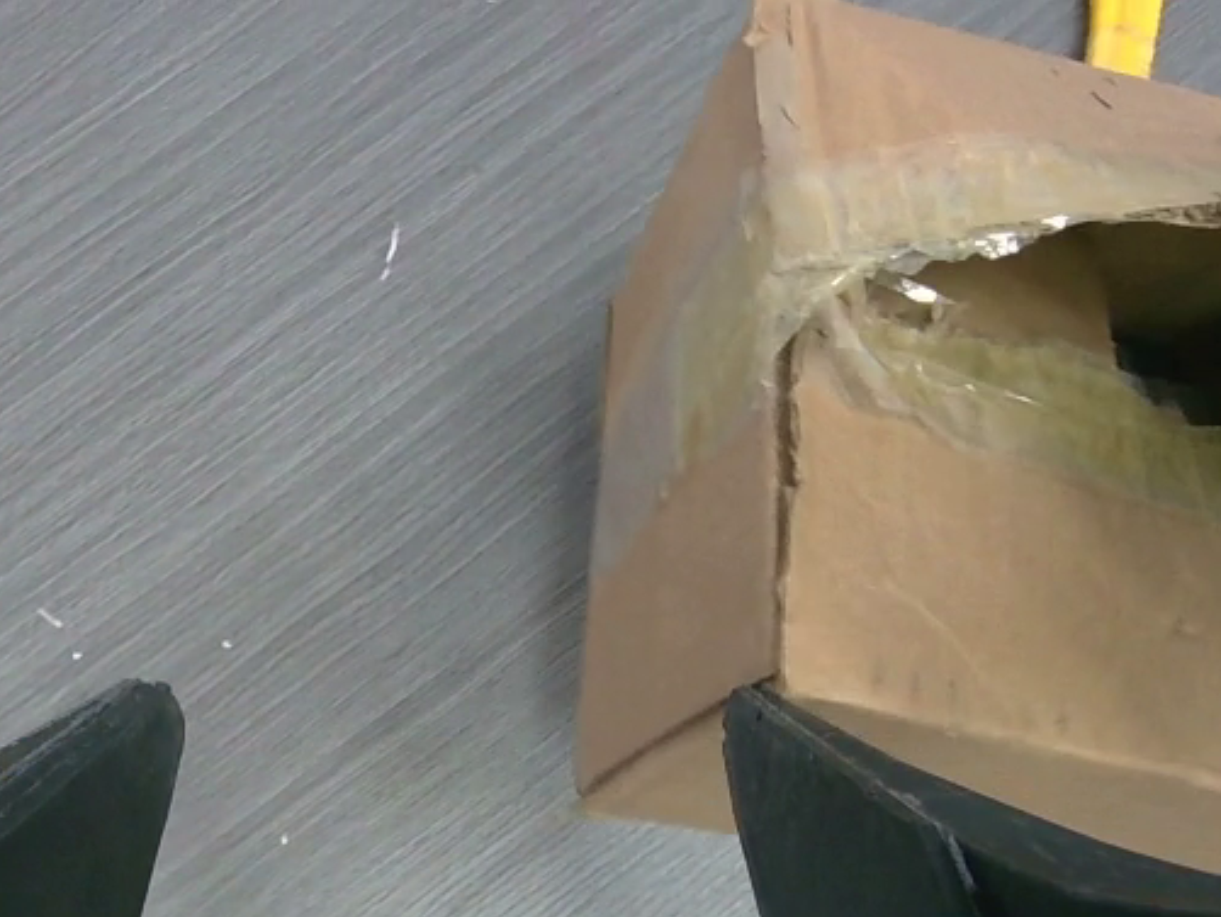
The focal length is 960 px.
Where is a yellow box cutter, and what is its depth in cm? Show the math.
Location: (1120, 44)
Endpoints: (1088, 37), (1156, 37)
Size in the image = 1156 - 1088 = 68 px
Actual size ≈ 2.5 cm
Distance = focal length × actual size / size in the image = 960 × 2.5 / 68 = 35.3 cm
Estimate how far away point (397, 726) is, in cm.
34.2
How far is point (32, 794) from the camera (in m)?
0.099
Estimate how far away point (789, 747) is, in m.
0.123
